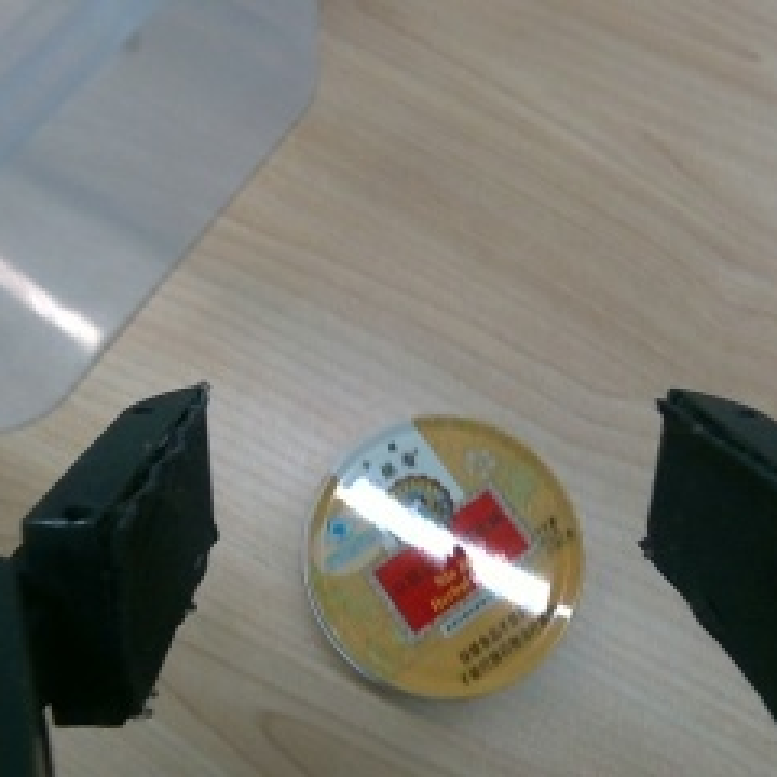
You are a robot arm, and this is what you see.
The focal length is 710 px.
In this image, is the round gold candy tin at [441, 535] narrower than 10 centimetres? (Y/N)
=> Y
